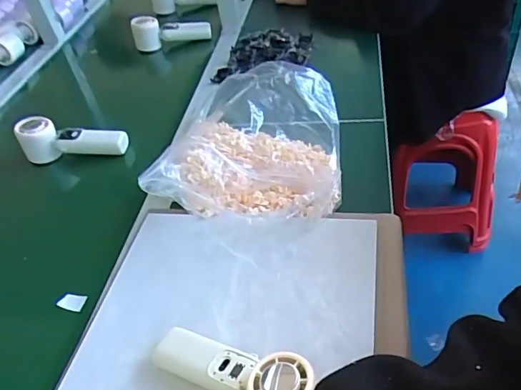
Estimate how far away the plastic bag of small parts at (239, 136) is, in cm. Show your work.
Opposite edges: (138, 178), (340, 178)
Actual size: about 28.4 cm
Size in the image = 340 - 138 = 202 px
Focal length: about 460 px
Distance from the camera = focal length * actual size / size in the image = 460 * 28.4 / 202 = 64.7 cm
